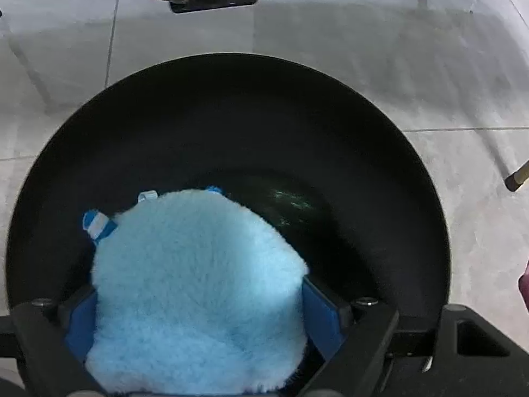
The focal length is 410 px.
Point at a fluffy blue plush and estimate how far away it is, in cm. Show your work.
Location: (197, 294)
Edges: (93, 288), (303, 294)
Size in pixels = sqrt((303 - 93)^2 + (294 - 288)^2) = 210 px
True size: about 6.8 cm
Depth = focal length * true size / size in pixels = 410 * 6.8 / 210 = 13.3 cm
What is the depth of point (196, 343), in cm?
11.5
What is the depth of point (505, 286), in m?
0.396
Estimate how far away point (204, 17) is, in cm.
59.7
